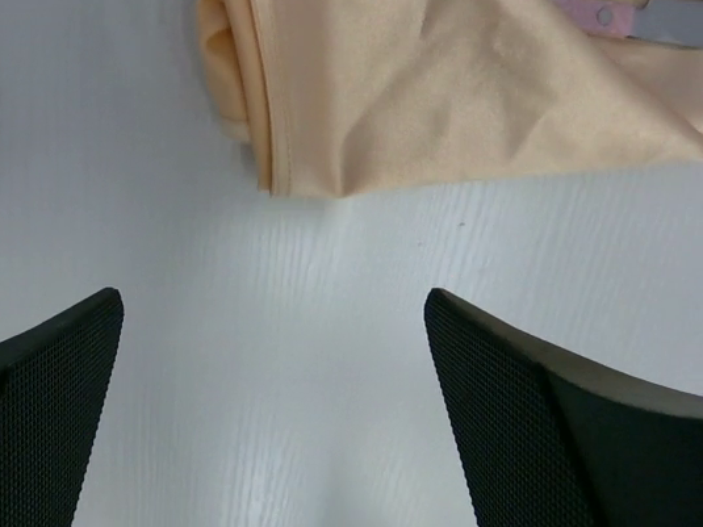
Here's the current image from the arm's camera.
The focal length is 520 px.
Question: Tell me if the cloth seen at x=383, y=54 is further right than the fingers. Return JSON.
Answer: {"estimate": true}

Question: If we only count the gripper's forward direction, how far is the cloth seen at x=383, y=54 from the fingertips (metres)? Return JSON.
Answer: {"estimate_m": 0.09}

